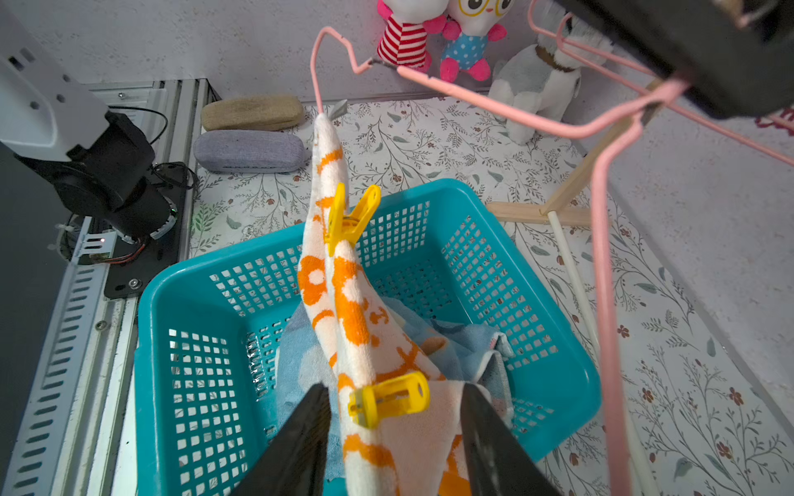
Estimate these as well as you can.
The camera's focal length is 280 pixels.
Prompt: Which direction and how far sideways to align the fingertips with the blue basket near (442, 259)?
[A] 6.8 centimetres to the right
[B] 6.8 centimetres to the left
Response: [A]

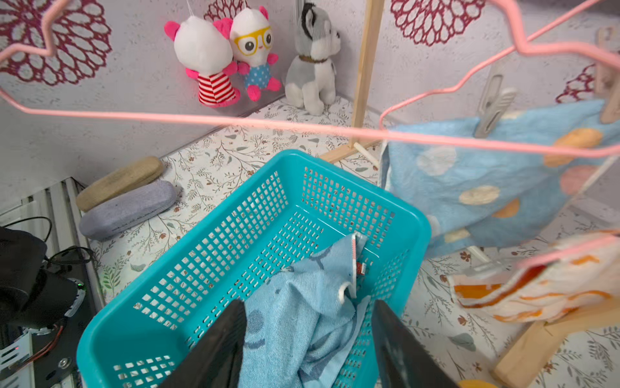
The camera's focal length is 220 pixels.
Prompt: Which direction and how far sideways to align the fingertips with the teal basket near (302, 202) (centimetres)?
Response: 1.3 centimetres to the left.

